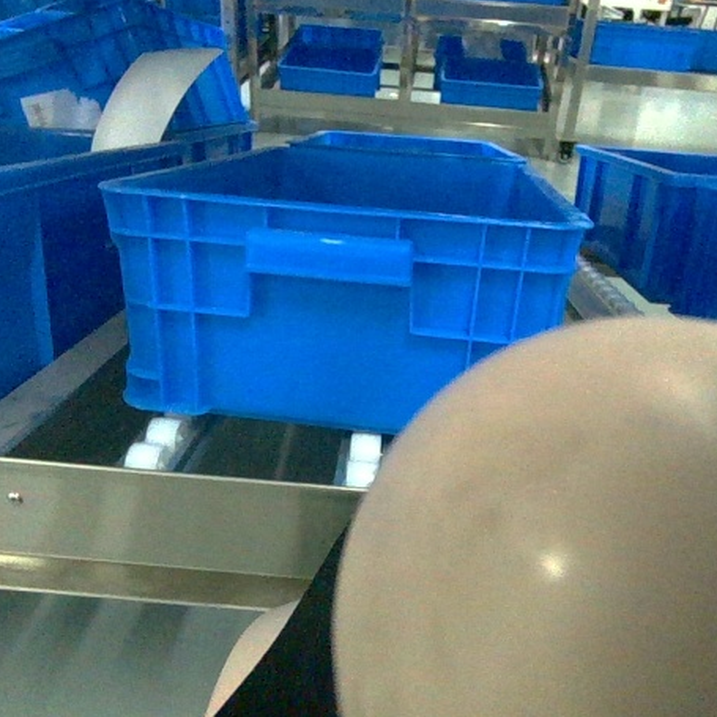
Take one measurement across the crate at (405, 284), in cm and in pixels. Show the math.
Actual size ≈ 29.3 cm
Edge pixels: (125, 284), (568, 284)
Size in the image = 568 − 125 = 443 px
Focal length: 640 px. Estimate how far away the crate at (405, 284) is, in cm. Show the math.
Distance = focal length × actual size ÷ size in the image = 640 × 29.3 ÷ 443 = 42.3 cm
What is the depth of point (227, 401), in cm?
45.6
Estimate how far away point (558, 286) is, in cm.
39.9
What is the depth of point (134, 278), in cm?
42.8
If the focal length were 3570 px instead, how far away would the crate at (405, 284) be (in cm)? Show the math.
Distance = focal length × actual size ÷ size in the image = 3570 × 29.3 ÷ 443 = 236.1 cm
